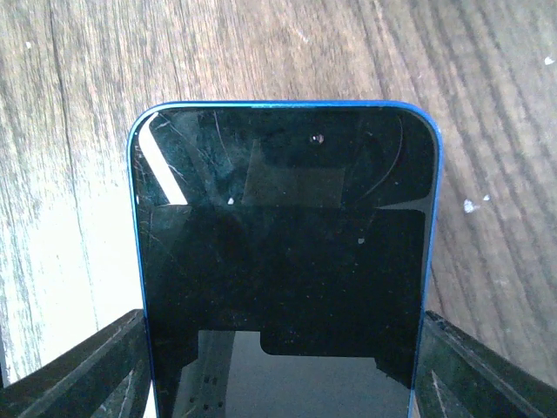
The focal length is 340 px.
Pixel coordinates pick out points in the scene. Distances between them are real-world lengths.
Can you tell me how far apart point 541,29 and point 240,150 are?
0.494 ft

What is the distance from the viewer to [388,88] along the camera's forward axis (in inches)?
5.63

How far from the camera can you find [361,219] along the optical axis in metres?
0.080

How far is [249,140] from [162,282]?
4.1 centimetres

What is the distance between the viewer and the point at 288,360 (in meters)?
0.088

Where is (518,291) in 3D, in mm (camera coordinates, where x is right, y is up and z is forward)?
(94, -32, 131)

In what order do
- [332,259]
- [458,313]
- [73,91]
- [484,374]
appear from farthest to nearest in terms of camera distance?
[73,91] > [458,313] > [332,259] > [484,374]

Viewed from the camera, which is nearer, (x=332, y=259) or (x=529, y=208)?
(x=332, y=259)

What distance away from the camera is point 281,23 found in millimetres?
149

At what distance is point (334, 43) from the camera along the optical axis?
5.78 inches

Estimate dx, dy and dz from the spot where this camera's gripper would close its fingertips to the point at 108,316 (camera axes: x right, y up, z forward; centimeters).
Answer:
(-7.1, -1.0, 4.4)

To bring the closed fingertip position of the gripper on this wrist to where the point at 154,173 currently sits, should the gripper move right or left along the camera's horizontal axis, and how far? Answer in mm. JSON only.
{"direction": "left", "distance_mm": 29}

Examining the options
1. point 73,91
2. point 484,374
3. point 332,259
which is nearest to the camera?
point 484,374

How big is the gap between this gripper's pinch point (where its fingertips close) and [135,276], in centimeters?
7.5

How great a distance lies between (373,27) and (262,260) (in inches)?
4.76

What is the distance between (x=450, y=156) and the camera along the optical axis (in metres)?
0.138

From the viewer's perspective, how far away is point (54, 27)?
0.156 metres

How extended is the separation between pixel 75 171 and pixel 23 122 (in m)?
0.035

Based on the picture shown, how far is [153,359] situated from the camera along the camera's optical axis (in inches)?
3.52

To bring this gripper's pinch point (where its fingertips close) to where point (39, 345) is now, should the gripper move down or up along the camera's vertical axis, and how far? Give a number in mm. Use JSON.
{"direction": "down", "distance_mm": 22}

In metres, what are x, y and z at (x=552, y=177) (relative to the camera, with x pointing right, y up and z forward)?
(0.111, 0.013, 0.135)

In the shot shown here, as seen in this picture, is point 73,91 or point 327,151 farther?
point 73,91

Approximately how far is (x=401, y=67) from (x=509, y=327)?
0.371 feet

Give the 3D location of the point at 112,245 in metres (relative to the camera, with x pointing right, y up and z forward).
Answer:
(-0.069, -0.015, 0.142)

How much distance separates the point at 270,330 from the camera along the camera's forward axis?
0.283 feet

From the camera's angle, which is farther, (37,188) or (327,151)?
(37,188)
